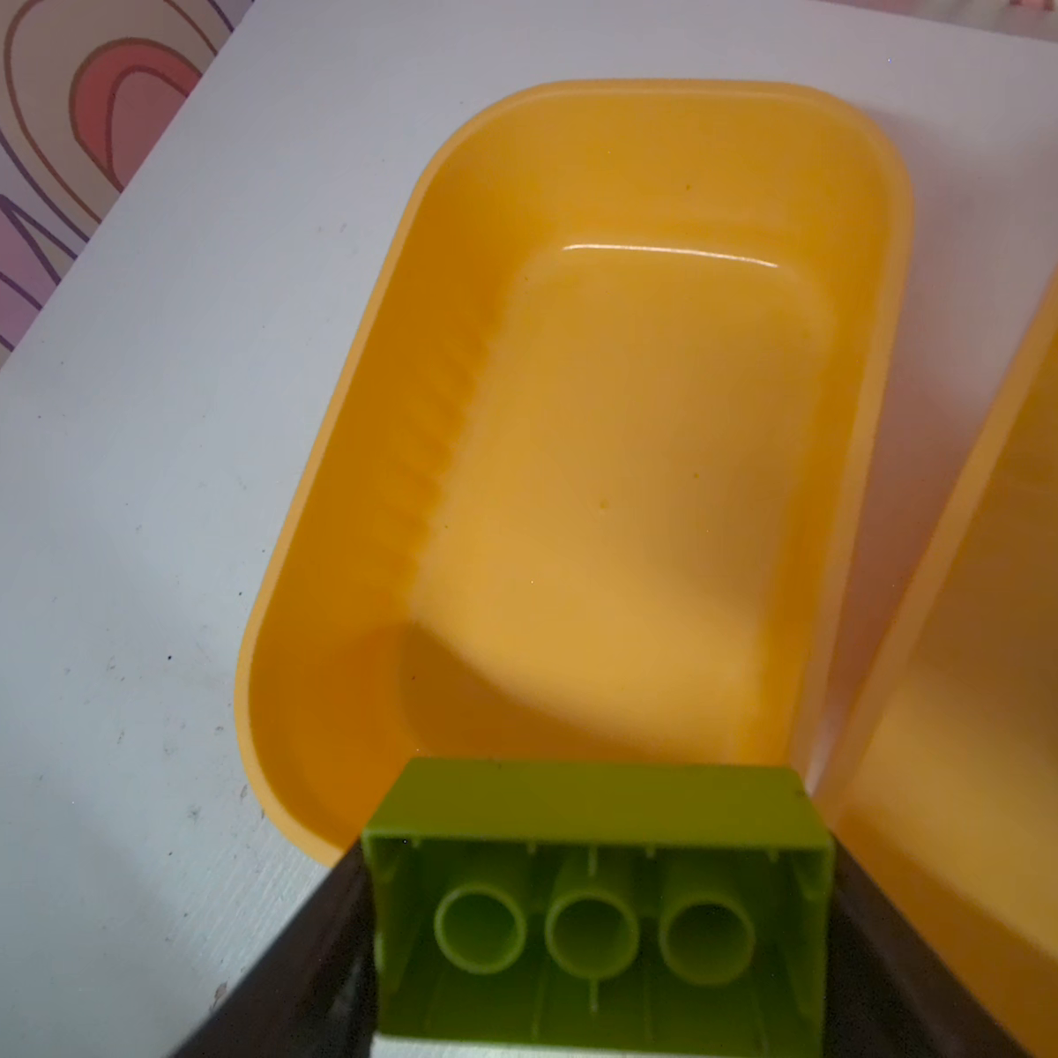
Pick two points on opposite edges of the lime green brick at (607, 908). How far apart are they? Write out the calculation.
Actual span ≈ 6.2 cm
Edge pixels: (375, 902), (828, 914)
Span in the image = sqrt((828 - 375)^2 + (914 - 902)^2) = 453 px
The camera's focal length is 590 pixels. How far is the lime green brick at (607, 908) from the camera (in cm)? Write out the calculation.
Depth = focal length * actual span / span in the image = 590 * 6.2 / 453 = 8.1 cm
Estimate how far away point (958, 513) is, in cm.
13.9
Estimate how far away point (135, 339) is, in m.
0.330
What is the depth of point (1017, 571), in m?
0.188
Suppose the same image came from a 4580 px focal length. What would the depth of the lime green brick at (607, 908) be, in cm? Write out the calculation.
Depth = focal length * actual span / span in the image = 4580 * 6.2 / 453 = 62.7 cm
